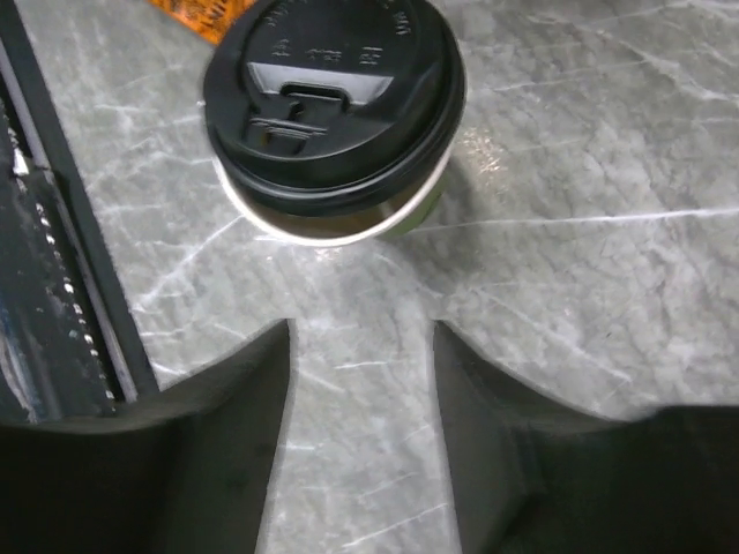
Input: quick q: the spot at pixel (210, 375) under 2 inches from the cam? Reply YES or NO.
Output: NO
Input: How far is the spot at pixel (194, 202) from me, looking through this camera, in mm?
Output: Approximately 293 millimetres.
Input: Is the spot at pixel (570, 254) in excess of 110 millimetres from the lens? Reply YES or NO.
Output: YES
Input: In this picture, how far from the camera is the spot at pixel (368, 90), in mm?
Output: The spot at pixel (368, 90) sits about 136 millimetres away.
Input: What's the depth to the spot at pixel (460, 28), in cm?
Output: Estimated at 25.4 centimetres.
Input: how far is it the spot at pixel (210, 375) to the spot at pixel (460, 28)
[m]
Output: It comes to 0.239 metres.
